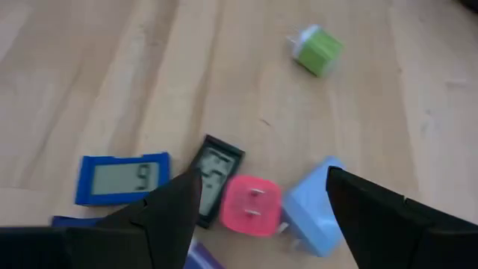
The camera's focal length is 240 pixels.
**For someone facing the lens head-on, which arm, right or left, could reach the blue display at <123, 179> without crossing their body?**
right

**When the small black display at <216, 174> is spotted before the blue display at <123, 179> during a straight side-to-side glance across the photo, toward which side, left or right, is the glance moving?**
left

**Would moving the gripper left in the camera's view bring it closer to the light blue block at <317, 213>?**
no

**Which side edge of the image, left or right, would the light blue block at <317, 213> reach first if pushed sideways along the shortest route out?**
right

